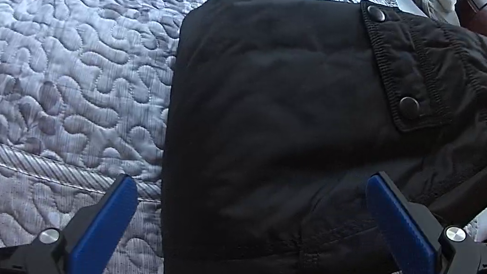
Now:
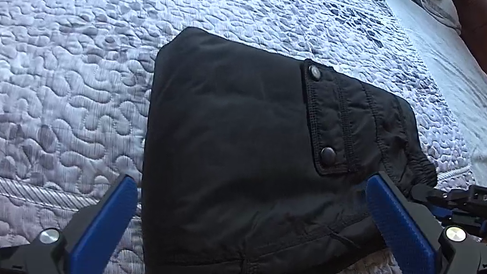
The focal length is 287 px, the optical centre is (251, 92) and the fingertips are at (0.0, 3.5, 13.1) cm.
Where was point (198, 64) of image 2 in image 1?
[235, 22]
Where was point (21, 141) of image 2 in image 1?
[18, 98]
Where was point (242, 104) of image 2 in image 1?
[292, 59]
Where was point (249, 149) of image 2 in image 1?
[304, 112]
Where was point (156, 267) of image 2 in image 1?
[184, 263]
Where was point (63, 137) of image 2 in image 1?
[69, 98]
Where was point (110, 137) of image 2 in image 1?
[126, 104]
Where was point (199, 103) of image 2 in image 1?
[239, 63]
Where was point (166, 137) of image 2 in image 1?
[199, 105]
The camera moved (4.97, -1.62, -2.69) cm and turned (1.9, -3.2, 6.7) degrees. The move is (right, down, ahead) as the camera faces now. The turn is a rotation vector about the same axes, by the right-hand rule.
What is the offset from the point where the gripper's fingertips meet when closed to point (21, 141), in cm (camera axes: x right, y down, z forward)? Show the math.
Same point in image 1: (18, 98)
Lens distortion: too large to triangulate
Estimated depth ≈ 21.3 cm
Right of the camera ≈ -22.8 cm
Down from the camera ≈ 4.8 cm
From the fingertips = (right, down, depth) - fingertips = (-22.8, 4.8, 21.3) - (0.0, 3.5, 13.1) = (-22.8, 1.3, 8.2) cm
Is that point where the fingertips would close? no
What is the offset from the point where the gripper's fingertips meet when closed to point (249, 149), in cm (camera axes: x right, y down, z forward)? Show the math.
Same point in image 1: (304, 112)
Lens distortion: small
Corrected for the turn = (304, 112) rotated by (-1.9, 3.2, -6.7) degrees = (323, 115)
Disparity in x = 323 - 249 = 74 px
Pixels from centre = 323 - 251 = 72 px
Depth = (focal length × move right - pixels from centre × move ahead) / disparity = (287 × 4.97 - 72 × (-2.69)) / 74 = (1426.39 - (-193.68)) / 74 = 1620.07 / 74 = 21.9 cm
Right of the camera = (x - centre x) × depth / focal length = (249 - 251) × 21.9 / 287 = -0.2 cm
Down from the camera = (y - centre y) × depth / focal length = (149 - 92) × 21.9 / 287 = 4.3 cm
From the fingertips = (right, down, depth) - fingertips = (-0.2, 4.3, 21.9) - (0.0, 3.5, 13.1) = (-0.2, 0.8, 8.8) cm
Is that point where the fingertips would close? no
